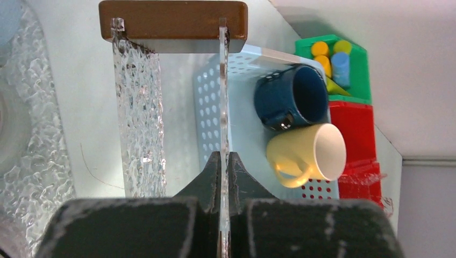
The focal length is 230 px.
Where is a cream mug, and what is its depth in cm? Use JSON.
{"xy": [306, 151], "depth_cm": 31.3}
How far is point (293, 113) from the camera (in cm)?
32.2
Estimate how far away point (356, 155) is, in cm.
45.9
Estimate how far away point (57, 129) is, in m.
0.224
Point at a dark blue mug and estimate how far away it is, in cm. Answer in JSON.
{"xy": [290, 98], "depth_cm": 31.7}
